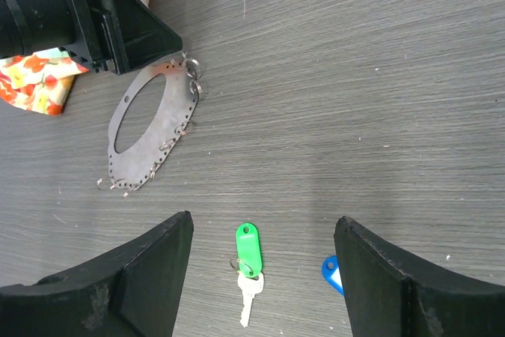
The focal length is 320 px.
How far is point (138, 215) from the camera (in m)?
0.374
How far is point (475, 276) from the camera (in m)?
0.215
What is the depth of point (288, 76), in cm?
30.0
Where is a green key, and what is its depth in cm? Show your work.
Position in the image: (249, 251)
Endpoints: (244, 223), (252, 277)
Size in pixels = √((252 − 244)² + (277 − 223)²) = 55 px
True size ≈ 4.8 cm
Distance = focal length × true size ÷ size in pixels = 320 × 4.8 ÷ 55 = 27.9 cm
